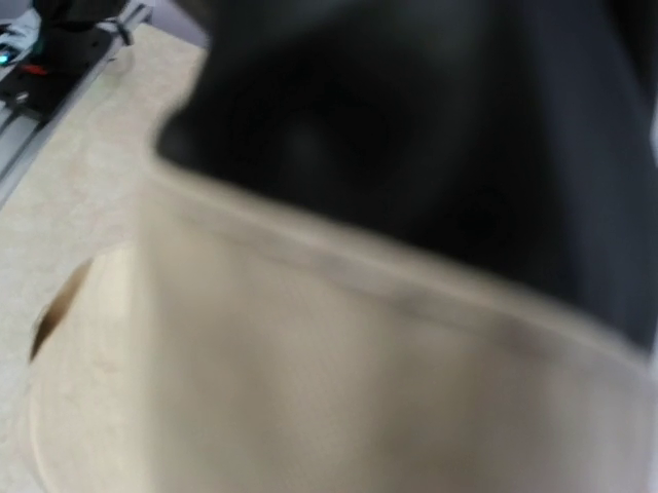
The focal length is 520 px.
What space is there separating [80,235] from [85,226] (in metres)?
0.012

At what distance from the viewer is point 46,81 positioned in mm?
517

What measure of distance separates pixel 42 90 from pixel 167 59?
0.650 ft

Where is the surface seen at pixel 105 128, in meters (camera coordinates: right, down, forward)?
(-0.236, -0.128, 0.535)

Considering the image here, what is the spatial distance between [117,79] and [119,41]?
87 millimetres

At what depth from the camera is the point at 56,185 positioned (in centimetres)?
46.2

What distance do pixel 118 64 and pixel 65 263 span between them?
309 mm

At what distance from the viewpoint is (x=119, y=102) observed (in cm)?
56.9

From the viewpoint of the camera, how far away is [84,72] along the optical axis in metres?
0.559

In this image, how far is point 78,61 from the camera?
55.2cm

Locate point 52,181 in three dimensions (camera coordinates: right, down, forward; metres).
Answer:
(-0.258, -0.062, 0.463)

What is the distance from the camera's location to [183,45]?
69.8cm

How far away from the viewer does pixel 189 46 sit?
0.705 metres

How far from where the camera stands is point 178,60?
0.672m

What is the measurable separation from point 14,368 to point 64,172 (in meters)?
0.207

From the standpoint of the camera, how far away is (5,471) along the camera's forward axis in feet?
1.001

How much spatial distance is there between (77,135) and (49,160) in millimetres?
49

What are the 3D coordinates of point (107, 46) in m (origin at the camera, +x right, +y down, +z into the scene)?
(-0.275, -0.254, 0.613)
